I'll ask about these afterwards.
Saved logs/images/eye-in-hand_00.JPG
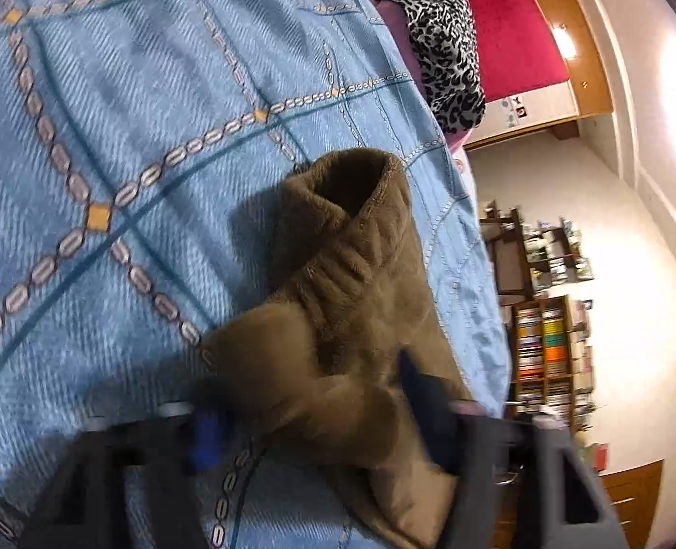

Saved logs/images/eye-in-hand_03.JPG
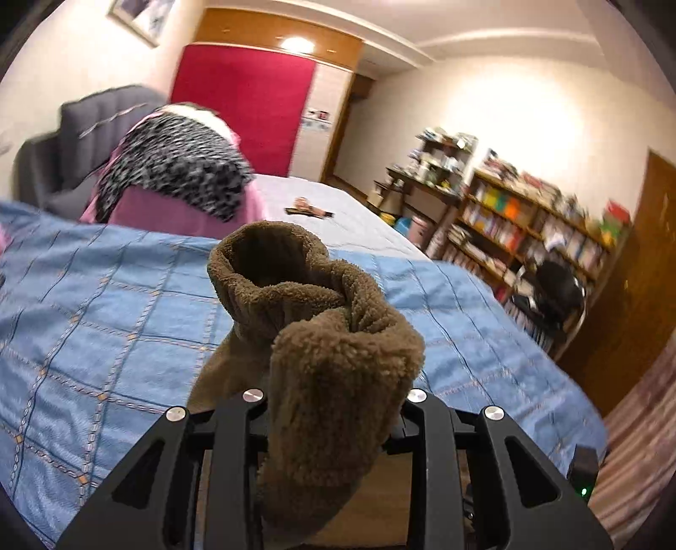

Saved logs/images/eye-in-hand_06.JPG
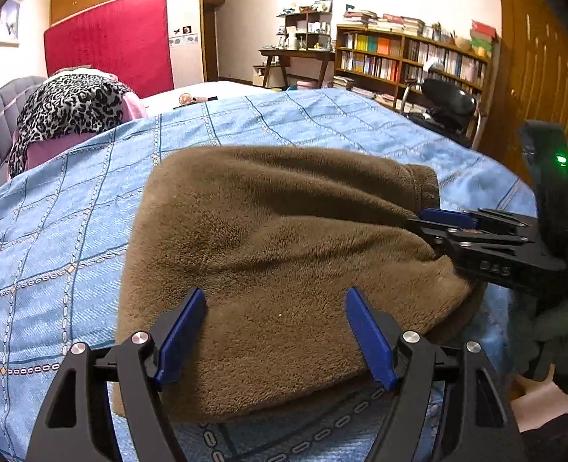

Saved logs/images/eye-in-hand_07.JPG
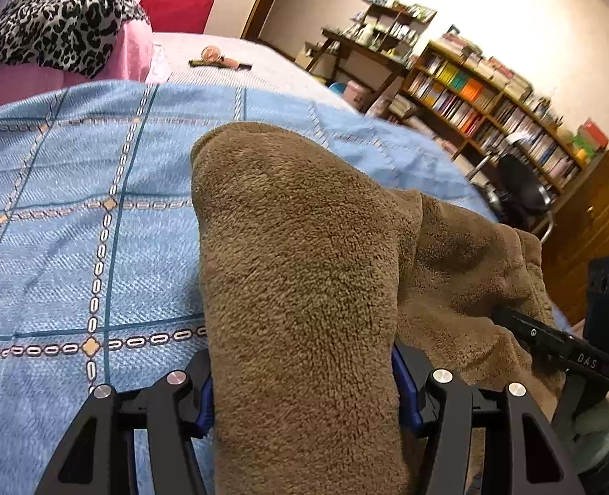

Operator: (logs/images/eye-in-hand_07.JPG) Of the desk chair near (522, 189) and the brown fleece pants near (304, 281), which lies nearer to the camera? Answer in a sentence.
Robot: Between the brown fleece pants near (304, 281) and the desk chair near (522, 189), the nearer to the camera turns out to be the brown fleece pants.
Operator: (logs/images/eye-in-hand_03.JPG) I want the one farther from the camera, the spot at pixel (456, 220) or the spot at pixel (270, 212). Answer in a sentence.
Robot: Of the spot at pixel (456, 220) and the spot at pixel (270, 212), the one sitting further away is the spot at pixel (456, 220).
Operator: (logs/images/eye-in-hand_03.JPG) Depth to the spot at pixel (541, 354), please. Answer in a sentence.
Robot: From the lens, the spot at pixel (541, 354) is about 595 millimeters away.
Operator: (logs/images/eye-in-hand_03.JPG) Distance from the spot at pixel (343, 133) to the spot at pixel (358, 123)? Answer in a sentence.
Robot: Going straight from the spot at pixel (358, 123) to the spot at pixel (343, 133) covers 685 millimeters.
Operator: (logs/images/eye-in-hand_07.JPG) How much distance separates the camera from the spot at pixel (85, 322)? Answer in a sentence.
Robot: The estimated depth of the spot at pixel (85, 322) from the camera is 124 millimeters.
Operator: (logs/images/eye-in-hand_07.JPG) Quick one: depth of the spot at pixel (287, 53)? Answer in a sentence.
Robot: The distance between the lens and the spot at pixel (287, 53) is 3616 millimeters.
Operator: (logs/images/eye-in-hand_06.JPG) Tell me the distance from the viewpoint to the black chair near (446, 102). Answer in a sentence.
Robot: The camera sees the black chair near (446, 102) at a depth of 1136 millimeters.
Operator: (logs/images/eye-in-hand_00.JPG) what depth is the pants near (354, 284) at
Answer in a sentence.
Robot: Looking through the camera, the pants near (354, 284) are about 146 millimeters away.
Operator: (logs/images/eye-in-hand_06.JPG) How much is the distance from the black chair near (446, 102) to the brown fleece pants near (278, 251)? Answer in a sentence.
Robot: The distance from the black chair near (446, 102) to the brown fleece pants near (278, 251) is 1753 millimeters.
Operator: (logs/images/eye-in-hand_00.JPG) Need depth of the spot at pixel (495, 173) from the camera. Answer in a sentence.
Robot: Relative to the camera, the spot at pixel (495, 173) sits at a depth of 4355 millimeters.
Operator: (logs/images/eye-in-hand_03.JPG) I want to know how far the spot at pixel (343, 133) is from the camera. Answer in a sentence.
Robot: Relative to the camera, the spot at pixel (343, 133) sits at a depth of 5561 millimeters.
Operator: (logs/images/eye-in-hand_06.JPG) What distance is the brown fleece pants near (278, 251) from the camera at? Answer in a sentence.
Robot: The brown fleece pants near (278, 251) lie at roughly 136 millimeters from the camera.
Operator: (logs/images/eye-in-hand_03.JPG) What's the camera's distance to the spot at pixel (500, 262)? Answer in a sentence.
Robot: Seen from the camera, the spot at pixel (500, 262) lies at a depth of 2064 millimeters.
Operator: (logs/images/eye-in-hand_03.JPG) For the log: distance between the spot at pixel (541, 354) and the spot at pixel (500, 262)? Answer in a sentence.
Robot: The distance of the spot at pixel (541, 354) from the spot at pixel (500, 262) is about 1765 millimeters.
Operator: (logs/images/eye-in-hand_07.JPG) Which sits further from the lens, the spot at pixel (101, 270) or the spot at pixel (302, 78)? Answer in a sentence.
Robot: Between the spot at pixel (302, 78) and the spot at pixel (101, 270), the greater distance from the camera belongs to the spot at pixel (302, 78).
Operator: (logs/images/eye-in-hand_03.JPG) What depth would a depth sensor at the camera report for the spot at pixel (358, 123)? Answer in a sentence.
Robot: The spot at pixel (358, 123) lies at roughly 4954 millimeters from the camera.
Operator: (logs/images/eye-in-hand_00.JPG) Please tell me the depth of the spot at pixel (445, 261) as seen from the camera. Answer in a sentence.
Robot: The picture puts the spot at pixel (445, 261) at a depth of 511 millimeters.
